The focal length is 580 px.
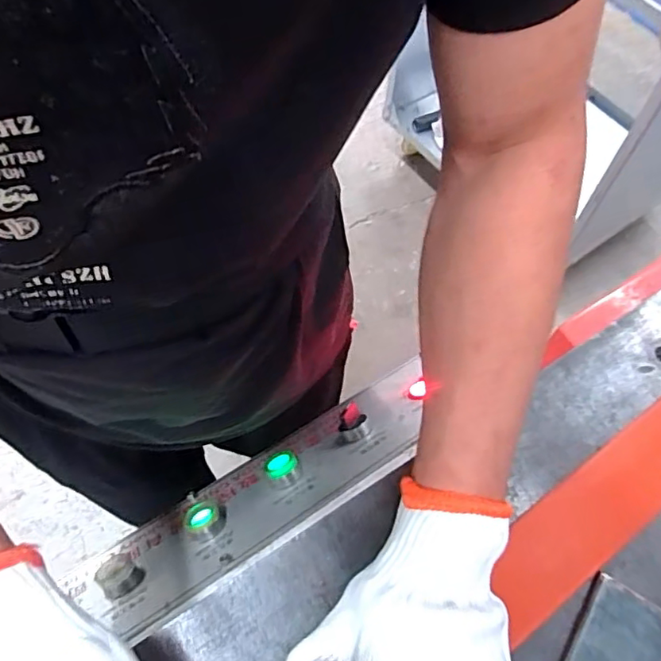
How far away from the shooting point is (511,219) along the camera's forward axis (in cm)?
28.9

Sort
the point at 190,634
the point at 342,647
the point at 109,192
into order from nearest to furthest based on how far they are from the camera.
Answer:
the point at 109,192
the point at 342,647
the point at 190,634

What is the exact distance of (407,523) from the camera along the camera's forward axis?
289 mm

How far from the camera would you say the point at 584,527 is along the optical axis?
347 mm

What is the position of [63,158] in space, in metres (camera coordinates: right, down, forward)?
(-0.086, -0.055, 0.194)

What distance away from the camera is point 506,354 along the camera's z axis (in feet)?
0.940

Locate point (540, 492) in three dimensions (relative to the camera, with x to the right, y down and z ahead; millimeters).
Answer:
(136, 105, 359)

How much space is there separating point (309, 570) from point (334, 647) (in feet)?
0.196

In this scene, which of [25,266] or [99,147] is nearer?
[99,147]

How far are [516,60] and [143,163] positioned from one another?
15.8cm

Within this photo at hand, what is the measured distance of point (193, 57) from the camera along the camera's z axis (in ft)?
0.589

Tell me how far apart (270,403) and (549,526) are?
213 millimetres

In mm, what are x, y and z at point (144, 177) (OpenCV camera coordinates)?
(-65, -53, 212)

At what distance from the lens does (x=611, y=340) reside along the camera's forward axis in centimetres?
42.1

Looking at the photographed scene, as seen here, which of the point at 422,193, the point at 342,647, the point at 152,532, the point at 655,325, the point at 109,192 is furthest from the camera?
the point at 422,193

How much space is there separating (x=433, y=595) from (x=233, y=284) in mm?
181

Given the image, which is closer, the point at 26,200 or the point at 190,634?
the point at 26,200

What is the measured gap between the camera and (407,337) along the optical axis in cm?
152.3

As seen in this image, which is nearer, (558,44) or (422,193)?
(558,44)

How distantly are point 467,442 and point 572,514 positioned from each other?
0.119 metres

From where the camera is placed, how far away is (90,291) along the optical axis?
27.0 centimetres

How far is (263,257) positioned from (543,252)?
140mm

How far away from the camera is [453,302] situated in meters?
0.304
